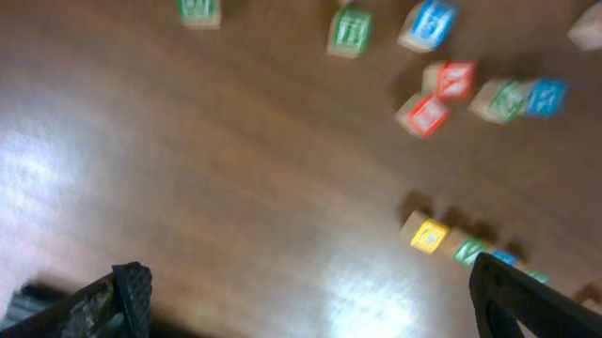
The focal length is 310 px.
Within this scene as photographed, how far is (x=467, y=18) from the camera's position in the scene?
0.30 m

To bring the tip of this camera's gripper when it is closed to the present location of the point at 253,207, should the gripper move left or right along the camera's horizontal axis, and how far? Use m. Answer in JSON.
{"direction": "left", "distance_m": 0.053}

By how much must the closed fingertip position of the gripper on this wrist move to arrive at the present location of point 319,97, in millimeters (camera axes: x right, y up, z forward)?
(19, 108, 218)

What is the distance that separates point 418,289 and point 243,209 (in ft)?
0.80

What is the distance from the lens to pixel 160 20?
0.937ft

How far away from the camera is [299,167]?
0.33m

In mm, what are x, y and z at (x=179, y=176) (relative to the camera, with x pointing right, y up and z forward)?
(-131, -7, 328)

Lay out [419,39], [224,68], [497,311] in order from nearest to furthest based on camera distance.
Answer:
1. [497,311]
2. [419,39]
3. [224,68]

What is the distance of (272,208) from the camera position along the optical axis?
0.34 metres

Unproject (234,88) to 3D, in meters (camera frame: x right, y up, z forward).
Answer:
(-0.067, 0.081, 0.307)

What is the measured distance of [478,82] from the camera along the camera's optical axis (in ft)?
1.04

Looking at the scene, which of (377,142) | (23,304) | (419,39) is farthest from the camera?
(23,304)

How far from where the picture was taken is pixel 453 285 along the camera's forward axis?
15.23 inches

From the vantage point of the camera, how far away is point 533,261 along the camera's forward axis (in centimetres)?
38.3

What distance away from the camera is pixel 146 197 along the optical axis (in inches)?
13.11

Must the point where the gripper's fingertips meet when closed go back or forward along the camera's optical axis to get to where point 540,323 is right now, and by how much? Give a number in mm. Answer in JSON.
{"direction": "back", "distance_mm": 32}

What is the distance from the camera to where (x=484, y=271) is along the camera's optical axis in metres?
0.08

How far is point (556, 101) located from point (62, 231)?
1.760 ft

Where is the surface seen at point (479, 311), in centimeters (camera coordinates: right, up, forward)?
(4.9, -3.9, 8.4)

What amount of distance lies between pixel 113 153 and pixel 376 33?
0.971ft

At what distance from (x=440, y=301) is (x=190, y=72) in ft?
1.33

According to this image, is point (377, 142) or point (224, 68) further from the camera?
point (377, 142)

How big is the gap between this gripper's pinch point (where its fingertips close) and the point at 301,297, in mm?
311

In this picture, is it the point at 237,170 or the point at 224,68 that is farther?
the point at 237,170

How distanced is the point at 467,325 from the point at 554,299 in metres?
0.42

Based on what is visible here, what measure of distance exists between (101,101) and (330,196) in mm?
256
